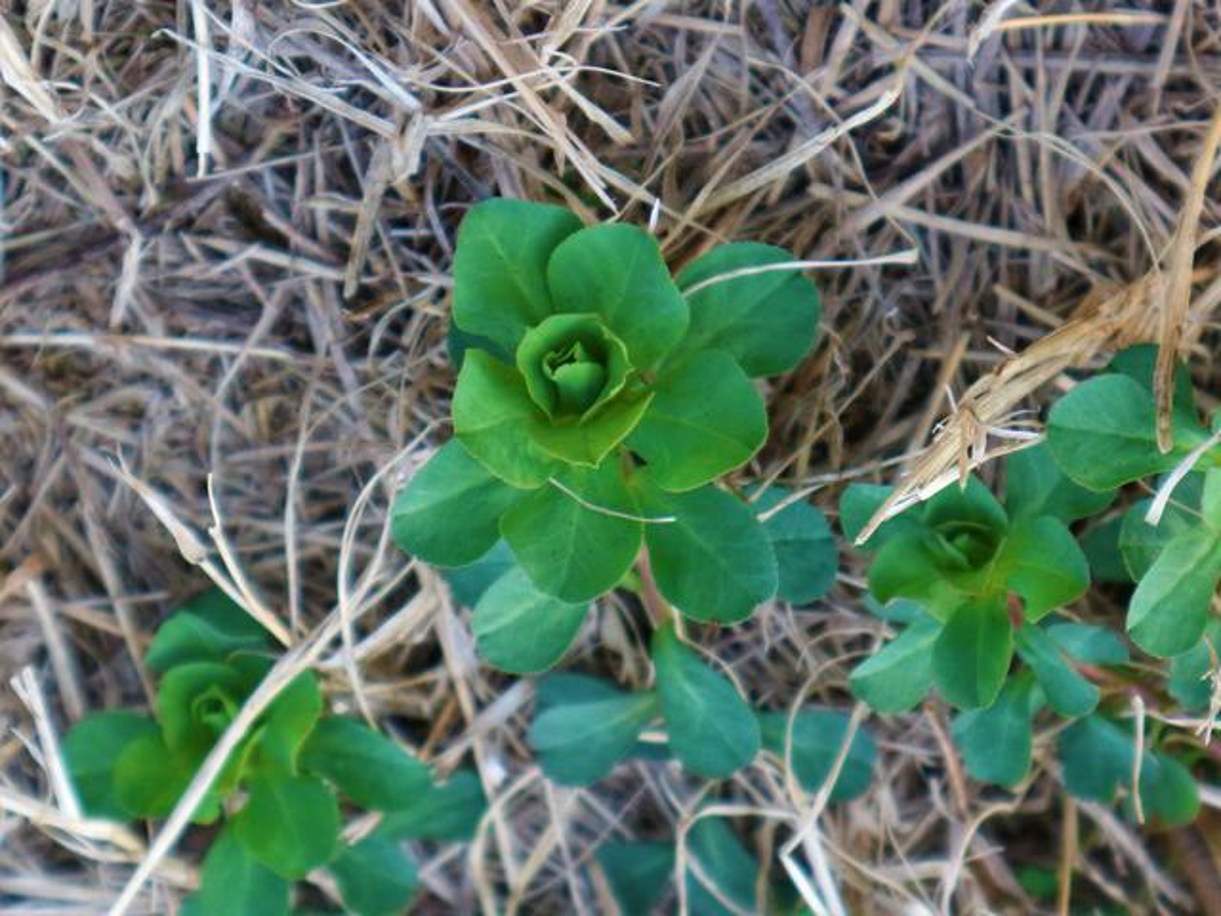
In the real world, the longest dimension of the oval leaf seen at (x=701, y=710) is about 0.022 m.
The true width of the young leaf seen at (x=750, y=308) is 0.015 m.
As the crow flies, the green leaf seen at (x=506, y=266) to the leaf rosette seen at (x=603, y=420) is 0.024 m.
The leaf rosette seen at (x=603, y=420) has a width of 0.056 m.
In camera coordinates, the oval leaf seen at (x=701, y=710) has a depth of 0.266 m.
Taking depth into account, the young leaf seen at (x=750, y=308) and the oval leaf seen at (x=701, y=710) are 0.058 m apart.
